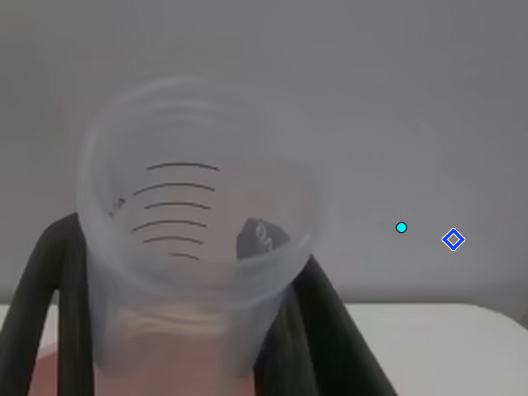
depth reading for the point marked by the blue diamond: 29 cm.
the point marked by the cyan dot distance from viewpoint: 28 cm.
